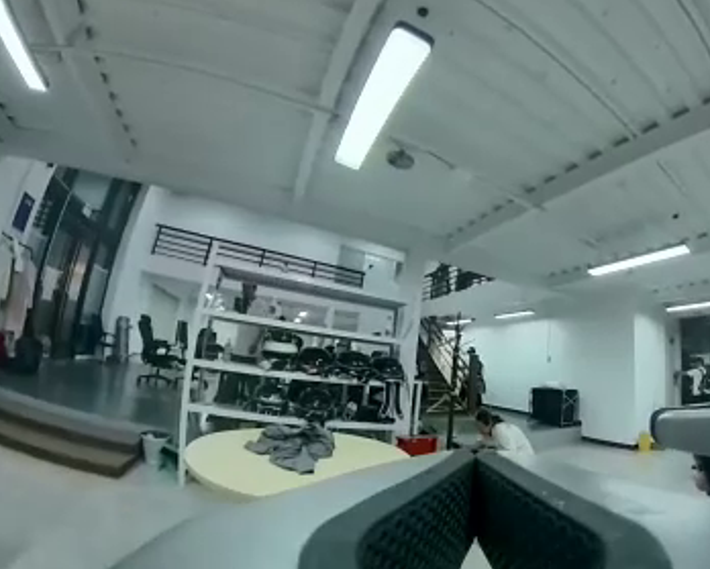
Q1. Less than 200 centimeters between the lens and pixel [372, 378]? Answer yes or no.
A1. no

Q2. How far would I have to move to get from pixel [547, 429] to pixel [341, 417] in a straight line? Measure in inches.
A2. 144.8 inches

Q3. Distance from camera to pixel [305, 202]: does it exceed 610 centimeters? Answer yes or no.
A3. no

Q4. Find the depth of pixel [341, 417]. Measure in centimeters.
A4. 283.8 centimeters

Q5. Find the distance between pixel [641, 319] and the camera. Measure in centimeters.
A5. 359.6 centimeters

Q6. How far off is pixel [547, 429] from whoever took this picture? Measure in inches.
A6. 160.3 inches

